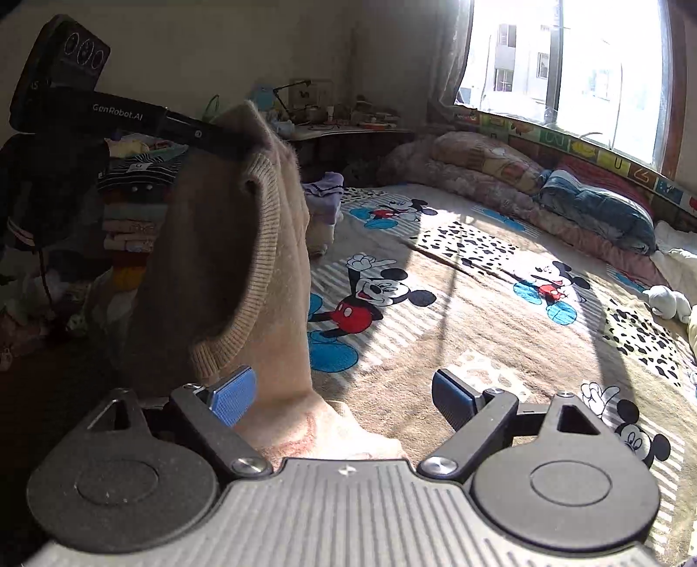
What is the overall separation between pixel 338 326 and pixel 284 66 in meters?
1.882

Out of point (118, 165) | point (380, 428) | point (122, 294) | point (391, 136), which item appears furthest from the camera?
point (391, 136)

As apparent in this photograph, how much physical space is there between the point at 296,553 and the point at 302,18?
241.1 cm

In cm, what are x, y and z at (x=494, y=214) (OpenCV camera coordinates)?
(59.5, -32.3, 117.2)

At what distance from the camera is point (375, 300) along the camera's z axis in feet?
2.115

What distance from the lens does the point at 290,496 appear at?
1.92 inches

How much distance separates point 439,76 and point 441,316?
60.67 inches

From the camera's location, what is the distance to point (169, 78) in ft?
4.172

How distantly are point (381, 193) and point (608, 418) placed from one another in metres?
1.121

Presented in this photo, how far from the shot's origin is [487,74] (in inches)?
54.84

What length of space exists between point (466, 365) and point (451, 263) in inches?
13.68

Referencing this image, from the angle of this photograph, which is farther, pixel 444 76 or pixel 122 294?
pixel 444 76

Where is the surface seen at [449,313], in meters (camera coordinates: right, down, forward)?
(0.206, 0.035, 0.619)

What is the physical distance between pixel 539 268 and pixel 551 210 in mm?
446

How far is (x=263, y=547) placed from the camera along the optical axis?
3.7cm

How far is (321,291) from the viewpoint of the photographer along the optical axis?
0.659 m

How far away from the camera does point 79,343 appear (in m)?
1.060

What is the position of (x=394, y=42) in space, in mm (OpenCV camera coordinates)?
(332, -1684, 1667)

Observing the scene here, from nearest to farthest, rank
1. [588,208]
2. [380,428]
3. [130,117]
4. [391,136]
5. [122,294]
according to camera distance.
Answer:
[130,117] → [380,428] → [122,294] → [588,208] → [391,136]

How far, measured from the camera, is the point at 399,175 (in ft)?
5.096

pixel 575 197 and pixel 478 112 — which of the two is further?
pixel 478 112

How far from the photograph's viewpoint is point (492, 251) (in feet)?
2.931

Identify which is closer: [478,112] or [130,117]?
[130,117]
